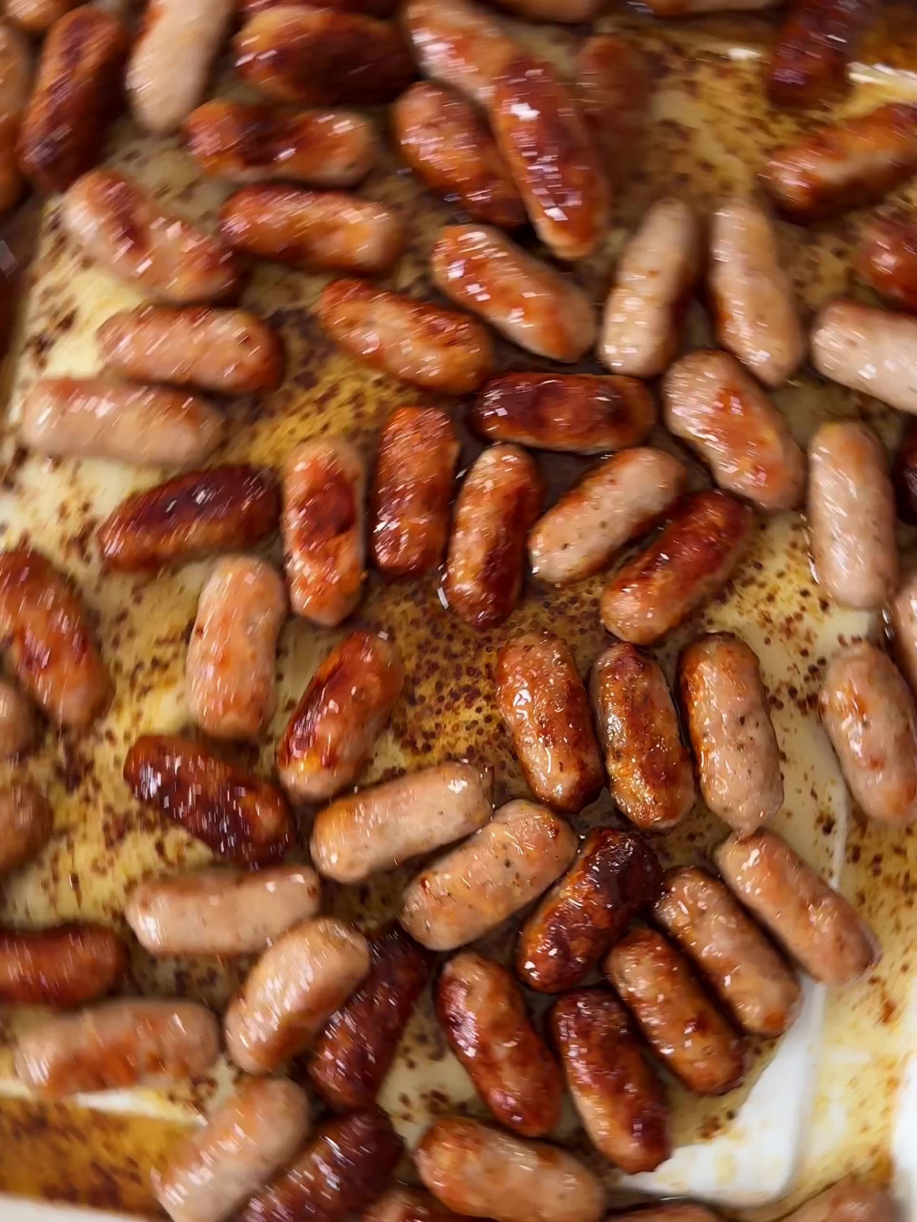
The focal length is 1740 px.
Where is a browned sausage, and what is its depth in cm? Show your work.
Position in the image: (641, 740)
Edges: (614, 644), (665, 830)
Size in pixels = sqrt((665 - 614)**2 + (830 - 644)**2) = 193 px
Actual size ~ 6.0 cm
Depth = focal length * actual size / size in pixels = 1740 * 6.0 / 193 = 54.1 cm
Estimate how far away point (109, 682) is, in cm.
56.4
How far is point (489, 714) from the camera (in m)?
0.56
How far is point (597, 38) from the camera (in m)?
0.58
